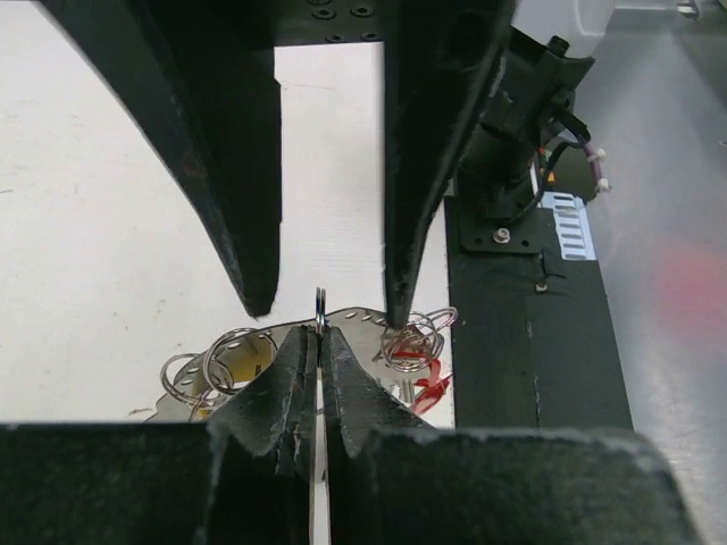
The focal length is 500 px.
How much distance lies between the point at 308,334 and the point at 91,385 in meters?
0.298

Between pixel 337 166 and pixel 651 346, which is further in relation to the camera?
pixel 337 166

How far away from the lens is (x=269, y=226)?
0.449ft

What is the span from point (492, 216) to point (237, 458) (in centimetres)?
42.4

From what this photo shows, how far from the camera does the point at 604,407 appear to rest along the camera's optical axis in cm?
37.4

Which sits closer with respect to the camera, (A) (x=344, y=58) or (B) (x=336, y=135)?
(B) (x=336, y=135)

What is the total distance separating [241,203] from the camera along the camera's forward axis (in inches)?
4.63

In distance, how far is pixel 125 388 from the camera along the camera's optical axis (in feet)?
1.163

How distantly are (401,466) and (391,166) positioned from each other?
0.071m

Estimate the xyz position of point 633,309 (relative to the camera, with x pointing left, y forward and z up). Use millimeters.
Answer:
(-218, 416, -30)

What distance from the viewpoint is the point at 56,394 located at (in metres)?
0.348

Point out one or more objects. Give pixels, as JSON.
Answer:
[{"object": "red-capped key", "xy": [427, 393]}, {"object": "keyring", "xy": [319, 302]}]

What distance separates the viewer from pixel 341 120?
47.8 cm

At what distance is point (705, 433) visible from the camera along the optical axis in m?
0.372

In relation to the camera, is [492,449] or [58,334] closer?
[492,449]

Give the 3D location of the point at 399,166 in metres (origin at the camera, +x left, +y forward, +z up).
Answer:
(-0.007, 0.095, 0.020)

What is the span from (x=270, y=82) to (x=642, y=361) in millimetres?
374

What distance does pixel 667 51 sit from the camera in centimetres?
57.4
